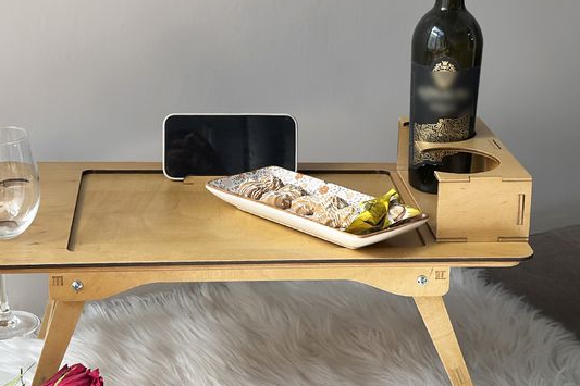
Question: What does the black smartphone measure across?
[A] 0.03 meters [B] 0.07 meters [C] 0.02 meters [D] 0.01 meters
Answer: B

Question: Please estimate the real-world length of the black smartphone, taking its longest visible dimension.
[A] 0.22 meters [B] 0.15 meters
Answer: B

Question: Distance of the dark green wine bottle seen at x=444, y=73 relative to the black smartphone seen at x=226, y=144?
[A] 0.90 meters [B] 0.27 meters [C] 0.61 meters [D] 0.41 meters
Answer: B

